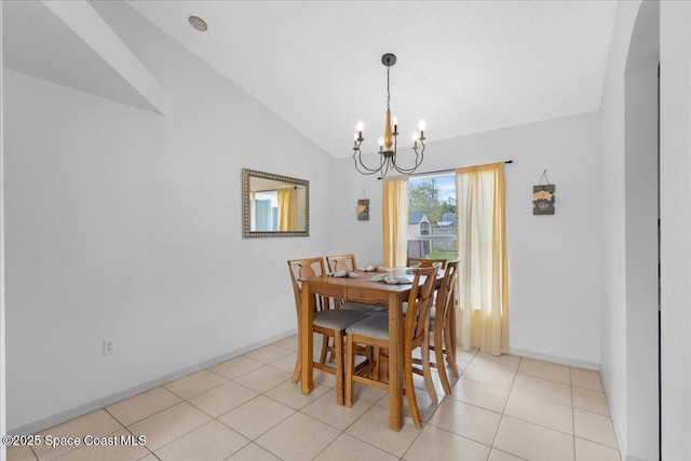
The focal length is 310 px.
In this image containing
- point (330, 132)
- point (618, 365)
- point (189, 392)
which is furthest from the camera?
point (330, 132)

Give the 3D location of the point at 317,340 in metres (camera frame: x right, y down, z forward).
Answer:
(-0.32, 1.28, 3.65)

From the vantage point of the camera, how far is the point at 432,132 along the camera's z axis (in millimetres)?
3496

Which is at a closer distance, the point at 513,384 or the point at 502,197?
the point at 513,384

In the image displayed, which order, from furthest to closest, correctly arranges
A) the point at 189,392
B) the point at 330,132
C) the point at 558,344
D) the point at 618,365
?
the point at 330,132 → the point at 558,344 → the point at 189,392 → the point at 618,365

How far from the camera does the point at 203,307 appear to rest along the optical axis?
295 centimetres

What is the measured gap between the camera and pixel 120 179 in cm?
240

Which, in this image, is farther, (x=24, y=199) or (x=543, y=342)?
(x=543, y=342)

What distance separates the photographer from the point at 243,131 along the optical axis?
10.8ft

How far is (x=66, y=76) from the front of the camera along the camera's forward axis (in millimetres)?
2018

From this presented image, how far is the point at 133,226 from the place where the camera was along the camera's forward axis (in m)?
2.46

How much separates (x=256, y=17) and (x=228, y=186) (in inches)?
58.9

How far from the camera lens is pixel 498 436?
1.94 meters

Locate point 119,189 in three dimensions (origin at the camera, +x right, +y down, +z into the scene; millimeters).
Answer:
(-1726, -313, 2391)

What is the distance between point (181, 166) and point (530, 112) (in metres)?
3.25

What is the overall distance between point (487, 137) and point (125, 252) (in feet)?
11.6

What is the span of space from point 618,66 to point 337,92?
2149mm

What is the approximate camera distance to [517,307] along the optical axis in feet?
10.4

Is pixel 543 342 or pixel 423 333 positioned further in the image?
pixel 543 342

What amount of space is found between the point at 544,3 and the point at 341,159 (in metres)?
2.89

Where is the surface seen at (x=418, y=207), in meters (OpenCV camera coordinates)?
(0.93, -0.29, 3.99)

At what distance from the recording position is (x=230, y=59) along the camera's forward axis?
2.89 metres

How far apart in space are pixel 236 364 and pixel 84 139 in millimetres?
2249
